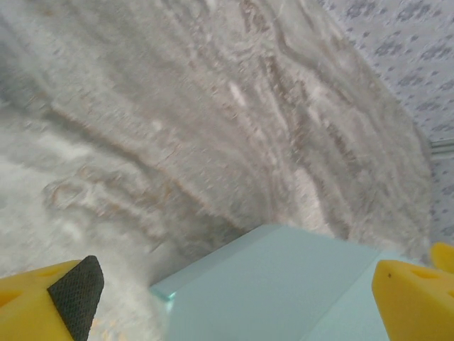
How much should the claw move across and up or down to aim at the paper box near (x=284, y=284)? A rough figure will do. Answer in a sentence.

Relative to where the gripper currently aims, the paper box near (x=284, y=284) lies 37 mm right and 92 mm down.

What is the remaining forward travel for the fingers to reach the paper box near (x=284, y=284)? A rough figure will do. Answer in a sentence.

Depth-wise, along the approach, the paper box near (x=284, y=284) lies in front of the fingers by 80 mm.

